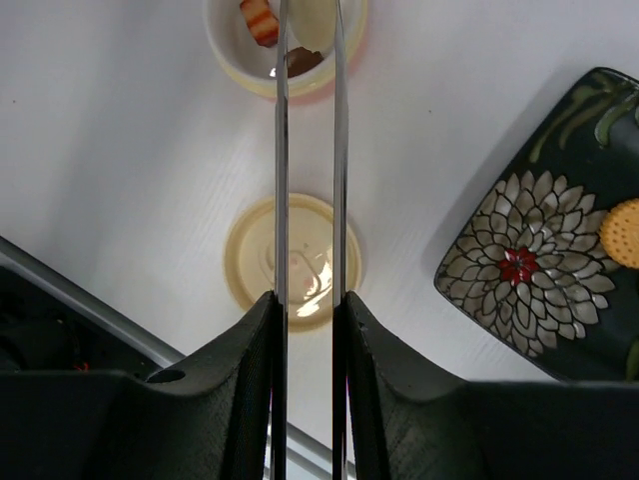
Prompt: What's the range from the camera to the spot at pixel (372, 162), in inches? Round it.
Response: 12 in

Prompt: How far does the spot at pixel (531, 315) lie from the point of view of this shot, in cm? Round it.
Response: 29 cm

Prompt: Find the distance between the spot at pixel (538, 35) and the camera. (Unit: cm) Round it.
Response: 28 cm

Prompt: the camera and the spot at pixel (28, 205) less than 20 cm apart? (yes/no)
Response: no

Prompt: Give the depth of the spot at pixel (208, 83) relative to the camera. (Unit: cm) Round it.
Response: 33 cm

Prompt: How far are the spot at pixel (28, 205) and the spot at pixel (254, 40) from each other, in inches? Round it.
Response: 11 in

